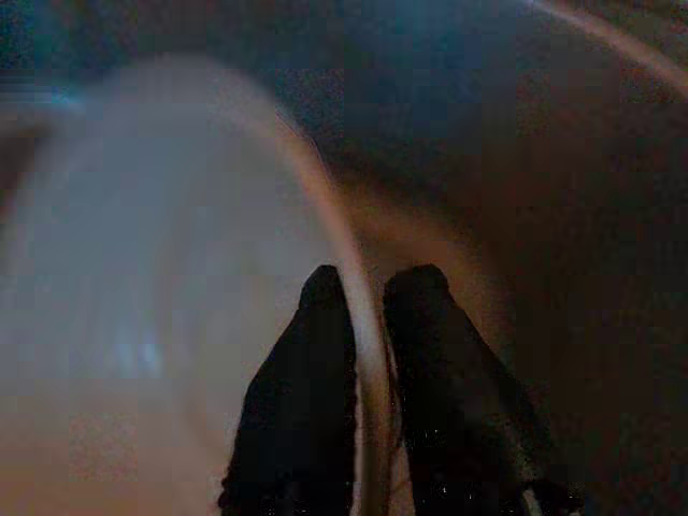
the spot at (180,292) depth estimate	0.145 m
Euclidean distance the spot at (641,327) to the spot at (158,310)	0.191 m
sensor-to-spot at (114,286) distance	0.152 m
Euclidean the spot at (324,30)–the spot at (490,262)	0.188 m
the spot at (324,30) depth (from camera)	0.272 m
